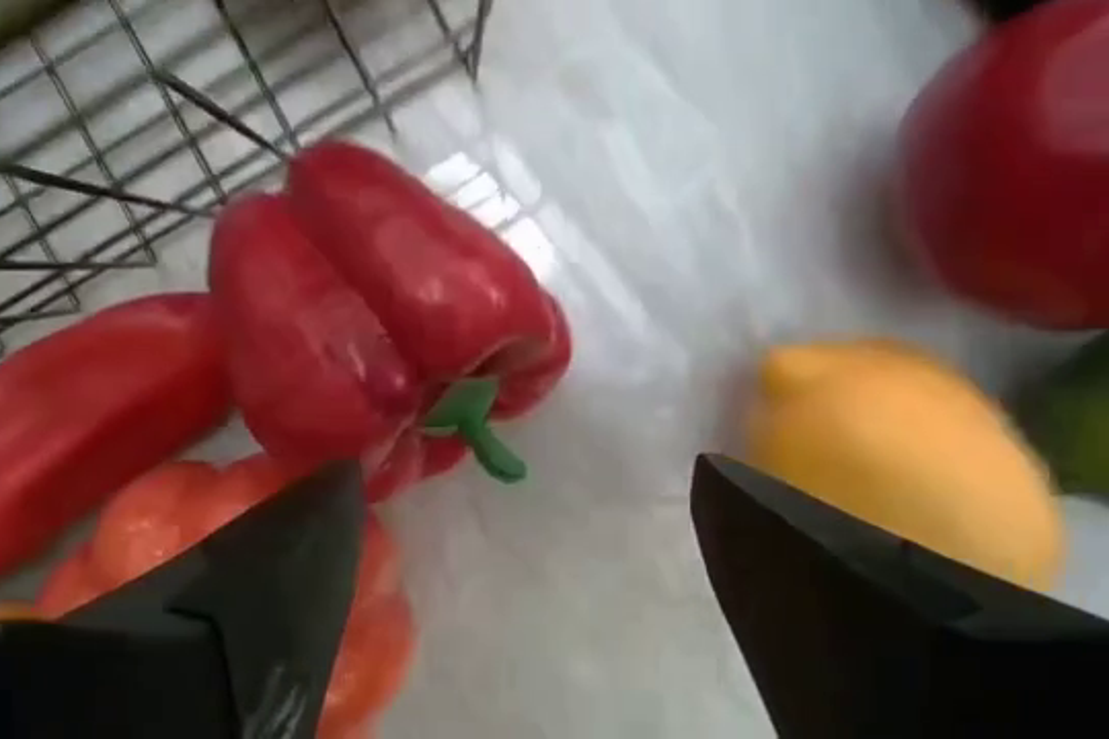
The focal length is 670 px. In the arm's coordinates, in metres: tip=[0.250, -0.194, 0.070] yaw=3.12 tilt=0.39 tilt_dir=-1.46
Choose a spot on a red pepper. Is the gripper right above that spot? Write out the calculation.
Red pepper: pixel (387, 308)
Where the gripper would land: (515, 447)
Error right in the picture: about -0.025 m
Error up in the picture: about 0.030 m
Picture right, in the arm's axes = (cos(yaw), sin(yaw)) = (cos(3.12), sin(3.12)) = (-1.000, 0.022)
Picture up, in the arm's axes = (-sin(yaw), cos(yaw)) = (-0.022, -1.000)
Move = error right * picture right + error up * picture up = -0.025 * (-1.000, 0.022) + 0.030 * (-0.022, -1.000) = (0.024, -0.031) m
Target = tip + move = (0.250, -0.194) + (0.024, -0.031) = (0.274, -0.225) m
Length of the move = sqrt(0.024^2 + (-0.031)^2) = 0.039 m
Lined up (within 0.02 m)? 0.039 >= 0.02, so no
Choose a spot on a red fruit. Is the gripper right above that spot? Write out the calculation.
Red fruit: pixel (1017, 173)
Where the gripper would land: (515, 447)
Error right in the picture: about 0.101 m
Error up in the picture: about 0.059 m
Picture right, in the arm's axes = (cos(yaw), sin(yaw)) = (cos(3.12), sin(3.12)) = (-1.000, 0.022)
Picture up, in the arm's axes = (-sin(yaw), cos(yaw)) = (-0.022, -1.000)
Move = error right * picture right + error up * picture up = 0.101 * (-1.000, 0.022) + 0.059 * (-0.022, -1.000) = (-0.102, -0.057) m
Target = tip + move = (0.250, -0.194) + (-0.102, -0.057) = (0.148, -0.251) m
Length of the move = sqrt((-0.102)^2 + (-0.057)^2) = 0.117 m
Lined up (within 0.02 m)? 0.117 >= 0.02, so no
